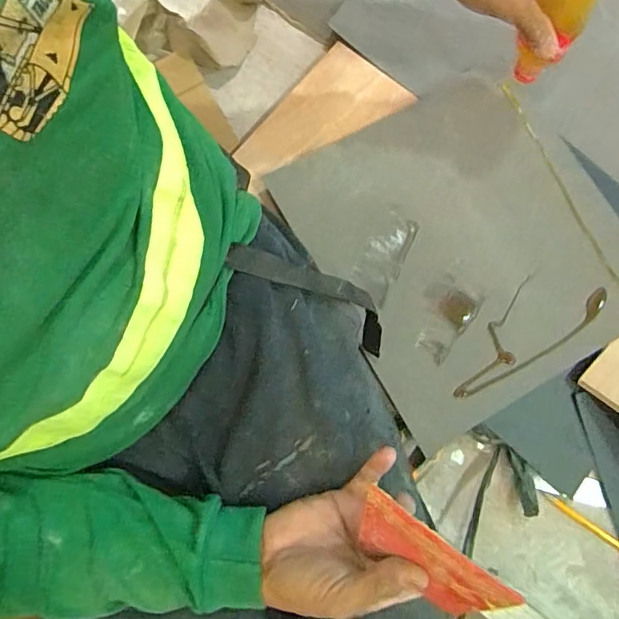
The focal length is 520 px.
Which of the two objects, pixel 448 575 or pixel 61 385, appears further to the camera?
pixel 448 575

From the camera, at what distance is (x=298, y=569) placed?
15.42 inches

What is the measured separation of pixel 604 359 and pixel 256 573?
0.452m

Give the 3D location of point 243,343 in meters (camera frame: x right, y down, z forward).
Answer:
(-0.056, 0.029, 0.445)

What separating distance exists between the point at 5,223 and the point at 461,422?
19.31 inches

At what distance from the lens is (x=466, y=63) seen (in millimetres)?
665

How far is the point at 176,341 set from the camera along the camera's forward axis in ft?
1.248

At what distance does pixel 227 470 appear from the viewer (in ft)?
1.476

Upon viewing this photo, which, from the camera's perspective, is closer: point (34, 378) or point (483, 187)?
point (34, 378)

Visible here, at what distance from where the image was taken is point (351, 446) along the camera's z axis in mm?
458

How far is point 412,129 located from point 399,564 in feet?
1.626

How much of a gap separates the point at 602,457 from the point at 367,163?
448 millimetres

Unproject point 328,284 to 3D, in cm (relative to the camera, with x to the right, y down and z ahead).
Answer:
(1.8, -2.4, 48.3)

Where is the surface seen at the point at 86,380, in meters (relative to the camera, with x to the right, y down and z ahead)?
(-0.136, 0.043, 0.324)

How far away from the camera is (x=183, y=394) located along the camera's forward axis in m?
0.429

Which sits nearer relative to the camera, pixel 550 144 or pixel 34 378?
pixel 34 378

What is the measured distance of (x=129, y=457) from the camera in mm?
441

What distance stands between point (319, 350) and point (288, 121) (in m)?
0.346

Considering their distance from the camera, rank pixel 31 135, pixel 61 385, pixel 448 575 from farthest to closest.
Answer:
pixel 448 575
pixel 61 385
pixel 31 135

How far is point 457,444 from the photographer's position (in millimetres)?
604

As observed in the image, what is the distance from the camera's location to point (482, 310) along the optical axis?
60.9 cm

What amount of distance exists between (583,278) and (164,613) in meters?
0.559

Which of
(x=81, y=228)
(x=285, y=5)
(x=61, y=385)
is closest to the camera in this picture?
(x=81, y=228)
